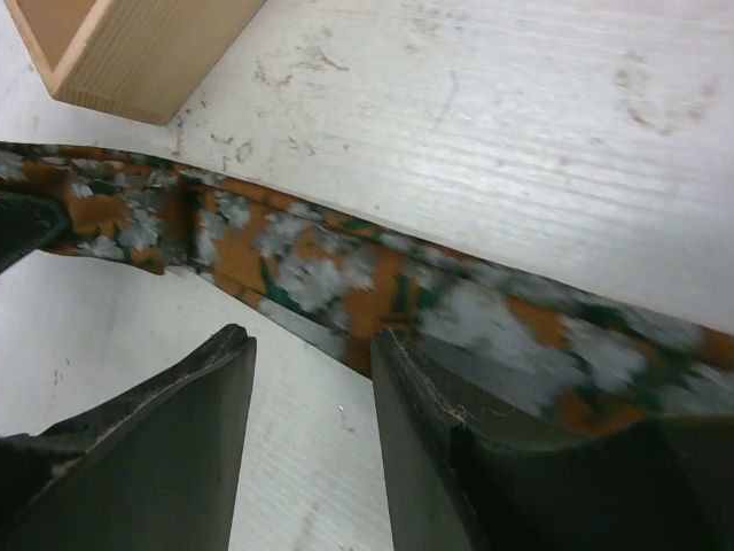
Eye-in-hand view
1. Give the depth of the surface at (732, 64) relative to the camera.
Looks like 0.130m.
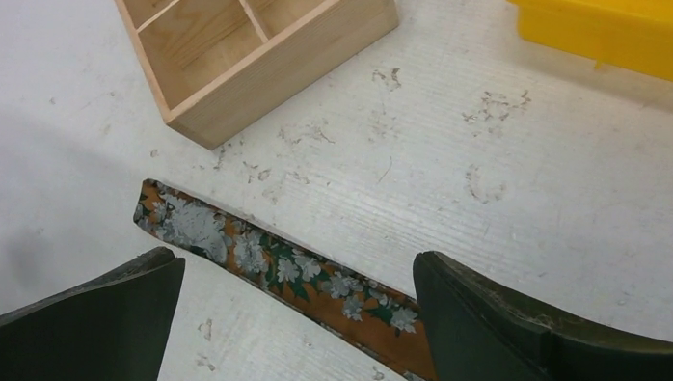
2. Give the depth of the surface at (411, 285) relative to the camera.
Looks like 0.246m.
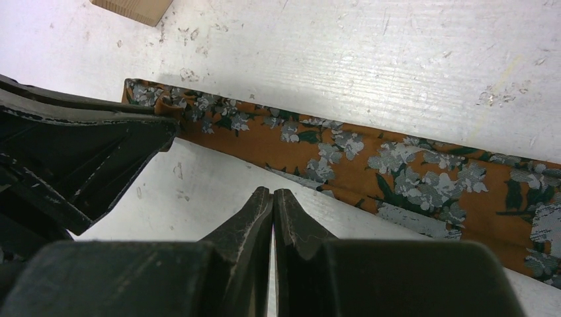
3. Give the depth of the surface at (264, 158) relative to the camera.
Looks like 0.185m.
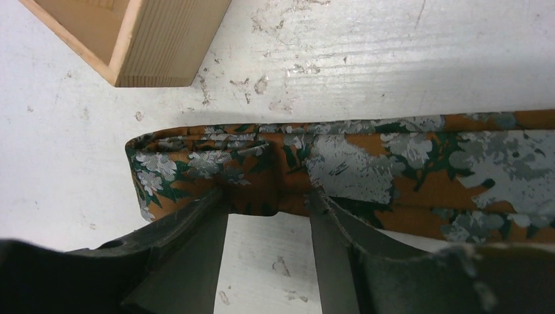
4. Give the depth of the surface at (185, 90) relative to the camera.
Looks like 0.179m.
